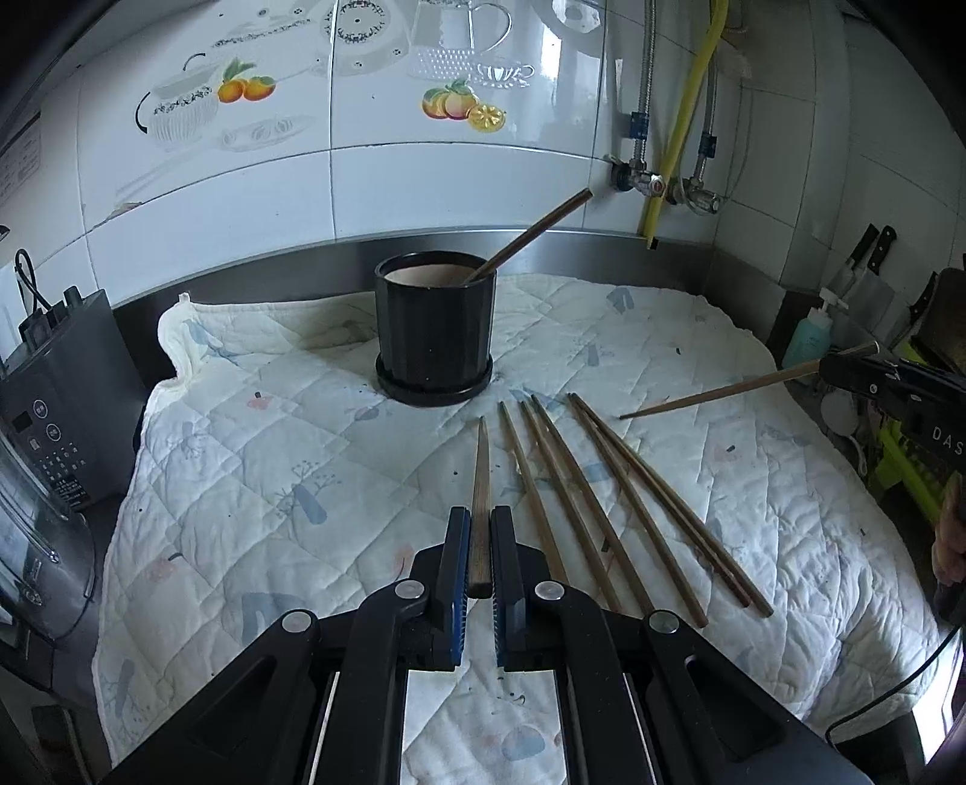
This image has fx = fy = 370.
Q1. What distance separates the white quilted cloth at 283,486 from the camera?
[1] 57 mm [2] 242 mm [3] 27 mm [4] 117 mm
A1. 2

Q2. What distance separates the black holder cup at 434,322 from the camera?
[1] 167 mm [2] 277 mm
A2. 2

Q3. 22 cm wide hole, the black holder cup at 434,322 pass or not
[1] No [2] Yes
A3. 2

